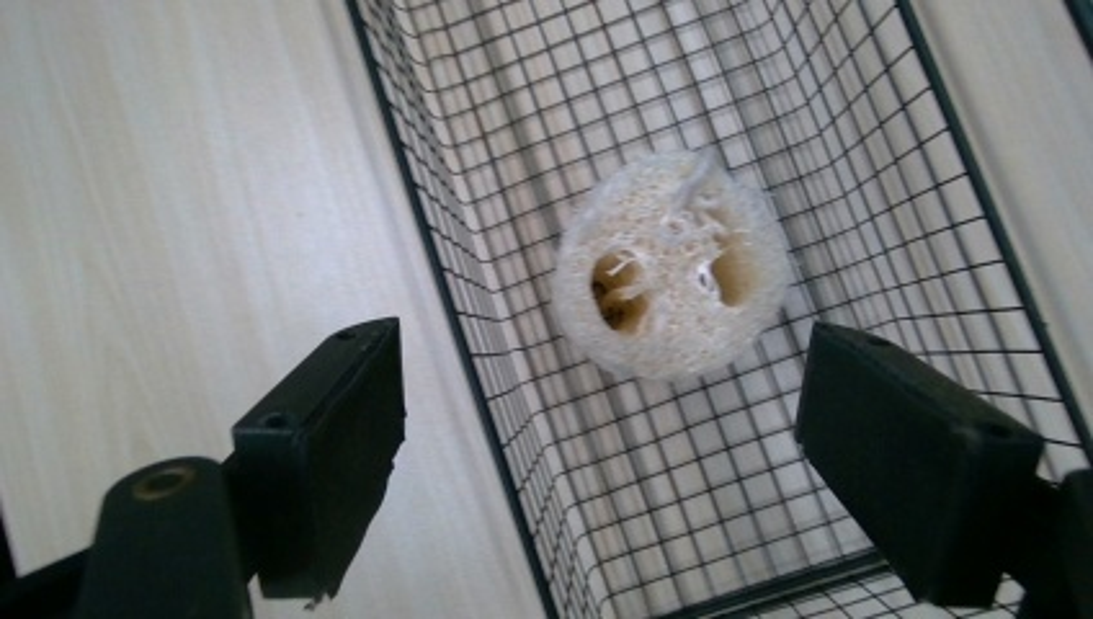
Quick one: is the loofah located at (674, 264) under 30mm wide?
No
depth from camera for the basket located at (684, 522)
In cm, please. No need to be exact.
22cm
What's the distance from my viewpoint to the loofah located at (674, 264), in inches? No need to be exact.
6in
